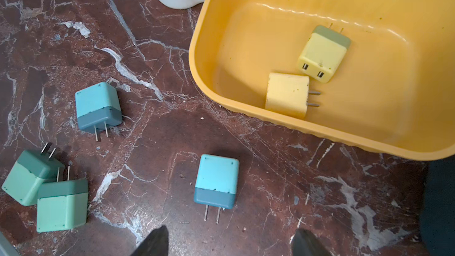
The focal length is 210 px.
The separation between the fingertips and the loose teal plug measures 11 cm.
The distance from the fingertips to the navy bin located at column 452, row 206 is 19 cm.
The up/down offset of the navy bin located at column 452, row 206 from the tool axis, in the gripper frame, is 4 cm down.
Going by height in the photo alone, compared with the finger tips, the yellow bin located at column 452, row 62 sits higher.
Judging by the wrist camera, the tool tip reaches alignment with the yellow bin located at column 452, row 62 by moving up.
